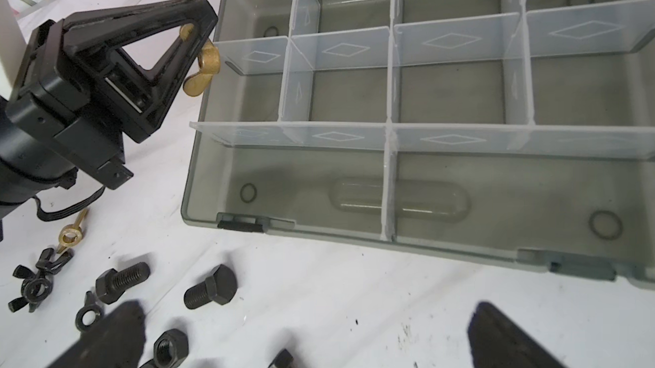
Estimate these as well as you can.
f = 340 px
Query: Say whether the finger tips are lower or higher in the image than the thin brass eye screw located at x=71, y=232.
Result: In the image, the finger tips appear lower than the thin brass eye screw located at x=71, y=232.
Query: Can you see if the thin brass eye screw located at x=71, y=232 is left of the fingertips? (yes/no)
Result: Yes
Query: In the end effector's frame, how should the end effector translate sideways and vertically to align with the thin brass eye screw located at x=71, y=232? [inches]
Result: The gripper should go 9.3 in left and 5.7 in down.
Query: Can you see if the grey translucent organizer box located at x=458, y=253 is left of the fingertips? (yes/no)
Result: No
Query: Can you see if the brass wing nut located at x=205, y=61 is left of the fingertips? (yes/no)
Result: Yes
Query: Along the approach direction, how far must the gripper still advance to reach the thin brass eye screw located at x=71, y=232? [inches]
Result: 7.7 in ahead.
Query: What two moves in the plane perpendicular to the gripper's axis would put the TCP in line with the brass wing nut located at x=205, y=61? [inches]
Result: To line the gripper up with the brass wing nut located at x=205, y=61 in its own frame, it should move 2.6 in left and 1.2 in up.
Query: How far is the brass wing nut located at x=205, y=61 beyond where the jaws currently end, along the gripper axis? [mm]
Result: That'd be 148 mm.
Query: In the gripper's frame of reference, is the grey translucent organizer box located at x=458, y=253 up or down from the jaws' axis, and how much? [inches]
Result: It's 2.1 in down.
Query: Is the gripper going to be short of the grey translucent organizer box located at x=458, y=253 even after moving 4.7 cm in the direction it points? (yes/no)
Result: Yes
